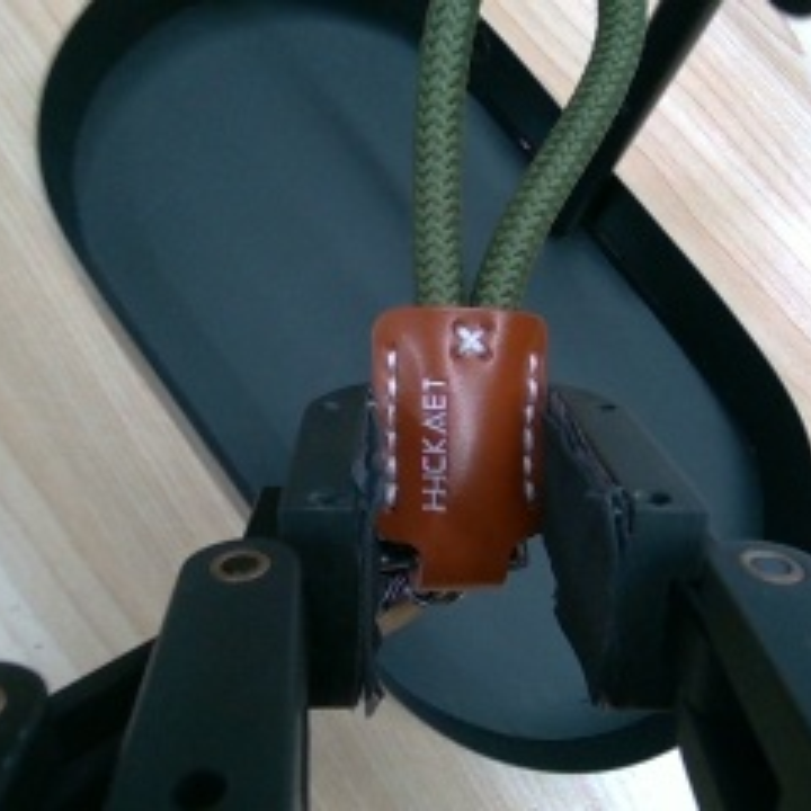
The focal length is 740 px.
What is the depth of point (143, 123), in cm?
26.1
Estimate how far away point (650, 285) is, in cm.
25.1
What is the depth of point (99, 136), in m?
0.259
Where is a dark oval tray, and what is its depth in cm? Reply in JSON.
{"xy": [228, 109], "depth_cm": 26.4}
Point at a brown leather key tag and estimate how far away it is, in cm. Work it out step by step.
Pixel: (461, 356)
Endpoints: (459, 309), (459, 589)
Span in the image = 589 − 309 = 280 px
True span ≈ 3.3 cm
Depth = focal length × true span ÷ span in the image = 740 × 3.3 ÷ 280 = 8.7 cm
